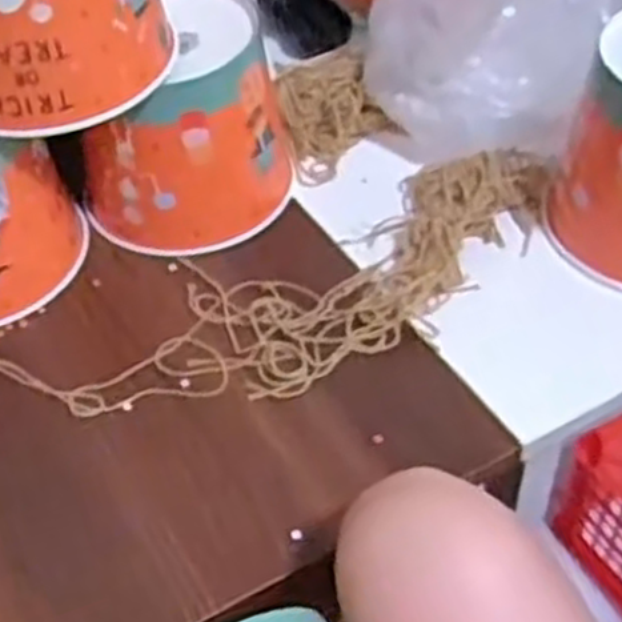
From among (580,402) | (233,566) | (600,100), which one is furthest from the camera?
(580,402)

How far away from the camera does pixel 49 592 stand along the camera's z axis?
550 millimetres

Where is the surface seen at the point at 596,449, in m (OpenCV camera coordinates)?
(0.262, 0.128, 0.944)

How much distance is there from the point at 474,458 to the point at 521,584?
0.137 metres

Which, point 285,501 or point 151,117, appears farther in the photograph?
point 151,117

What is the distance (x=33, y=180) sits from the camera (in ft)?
2.150

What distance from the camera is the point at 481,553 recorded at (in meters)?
0.467

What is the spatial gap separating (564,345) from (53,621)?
387mm

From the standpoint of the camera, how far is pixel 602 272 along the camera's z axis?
0.688m

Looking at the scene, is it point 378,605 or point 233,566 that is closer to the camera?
point 378,605

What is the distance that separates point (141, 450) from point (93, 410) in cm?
4.5

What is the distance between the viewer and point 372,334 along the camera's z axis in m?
0.654

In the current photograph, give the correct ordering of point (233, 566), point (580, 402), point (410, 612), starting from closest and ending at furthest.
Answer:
point (410, 612) → point (233, 566) → point (580, 402)

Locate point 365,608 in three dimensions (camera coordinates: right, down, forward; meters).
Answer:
(0.025, 0.137, 0.461)

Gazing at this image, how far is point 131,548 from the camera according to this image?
1.861 ft

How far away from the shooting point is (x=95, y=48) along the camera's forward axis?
0.582m

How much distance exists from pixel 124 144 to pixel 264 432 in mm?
218

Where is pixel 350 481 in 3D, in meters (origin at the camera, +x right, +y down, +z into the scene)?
(0.023, 0.100, 0.586)

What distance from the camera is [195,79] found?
0.641 meters

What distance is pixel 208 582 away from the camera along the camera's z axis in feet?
1.802

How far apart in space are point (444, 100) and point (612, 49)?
131 millimetres

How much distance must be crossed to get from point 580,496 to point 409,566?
55.1 cm

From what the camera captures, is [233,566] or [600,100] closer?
[233,566]
